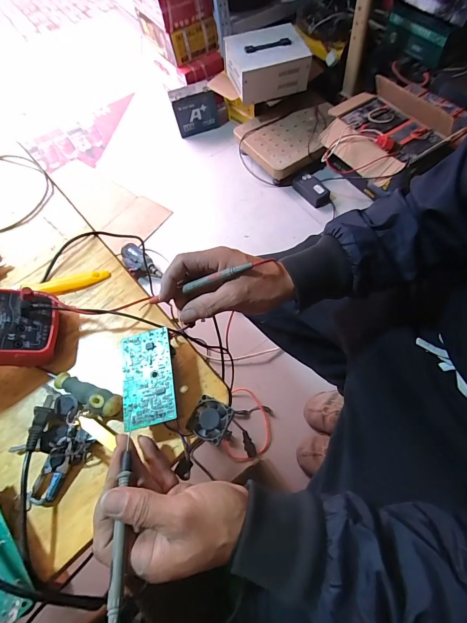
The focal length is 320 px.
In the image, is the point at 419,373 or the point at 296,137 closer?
the point at 419,373

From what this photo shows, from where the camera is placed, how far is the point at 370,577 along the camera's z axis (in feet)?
0.821

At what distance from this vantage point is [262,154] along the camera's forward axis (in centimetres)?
115.5

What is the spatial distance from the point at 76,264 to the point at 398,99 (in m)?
1.077

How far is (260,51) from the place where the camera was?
1023mm

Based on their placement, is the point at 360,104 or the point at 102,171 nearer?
the point at 360,104

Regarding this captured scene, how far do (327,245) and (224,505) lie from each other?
279 millimetres

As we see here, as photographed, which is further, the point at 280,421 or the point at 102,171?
the point at 102,171

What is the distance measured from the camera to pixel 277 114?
3.831ft

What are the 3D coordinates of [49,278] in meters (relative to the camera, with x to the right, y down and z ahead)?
(-0.255, -0.048, 0.460)

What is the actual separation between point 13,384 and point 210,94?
50.37 inches

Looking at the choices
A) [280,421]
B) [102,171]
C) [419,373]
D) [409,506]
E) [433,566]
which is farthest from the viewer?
[102,171]

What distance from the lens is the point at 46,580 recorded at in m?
0.316

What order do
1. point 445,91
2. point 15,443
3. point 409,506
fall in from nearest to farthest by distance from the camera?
point 409,506 < point 15,443 < point 445,91

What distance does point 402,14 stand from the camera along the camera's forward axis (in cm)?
101.4

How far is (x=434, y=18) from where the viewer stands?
950 mm

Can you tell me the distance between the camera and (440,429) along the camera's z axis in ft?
1.224

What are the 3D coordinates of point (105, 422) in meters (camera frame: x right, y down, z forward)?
(-0.138, 0.120, 0.366)

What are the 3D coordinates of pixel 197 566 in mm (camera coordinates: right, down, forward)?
(-26, 194, 257)

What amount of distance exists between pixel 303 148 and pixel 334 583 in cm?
120.2

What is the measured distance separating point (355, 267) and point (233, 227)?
0.844 metres

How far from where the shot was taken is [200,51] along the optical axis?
1222 millimetres

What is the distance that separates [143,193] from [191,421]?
1.122 metres
